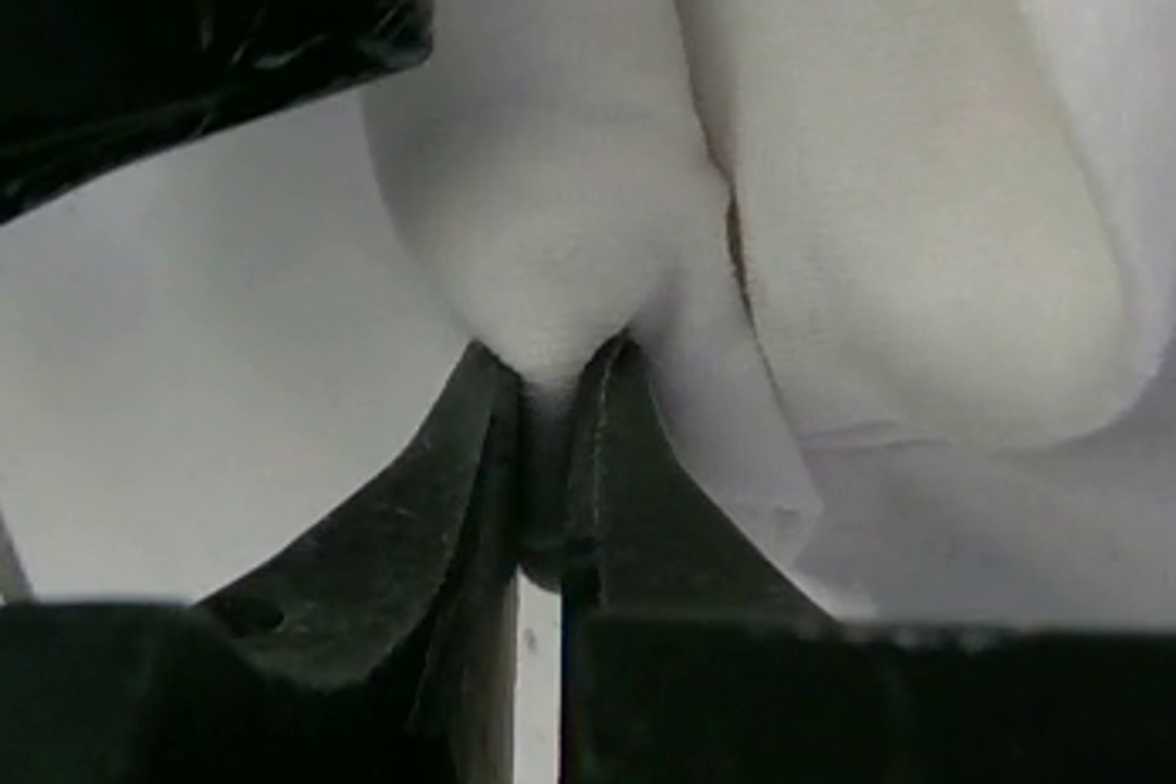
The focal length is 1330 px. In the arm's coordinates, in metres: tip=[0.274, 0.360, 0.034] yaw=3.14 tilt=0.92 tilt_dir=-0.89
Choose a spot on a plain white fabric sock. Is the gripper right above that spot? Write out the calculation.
Plain white fabric sock: at (549, 177)
Spot straight below the gripper: (685, 320)
Offset right in the image ≈ 0.008 m, after correcting for the viewing angle (in raw pixels, the point is left of the landing spot)
Offset up in the image ≈ 0.024 m
Image right, in the arm's axes = (cos(yaw), sin(yaw)) = (cos(3.14), sin(3.14)) = (-1.000, 0.002)
Image up, in the arm's axes = (-sin(yaw), cos(yaw)) = (-0.002, -1.000)
Move = offset right * image right + offset up * image up = 0.008 * (-1.000, 0.002) + 0.024 * (-0.002, -1.000) = (-0.008, -0.024) m
Target = tip + move = (0.274, 0.360) + (-0.008, -0.024) = (0.266, 0.336) m
Distance to move = sqrt((-0.008)^2 + (-0.024)^2) = 0.025 m
Lined up (within 0.02 m)? 0.025 >= 0.02, so no
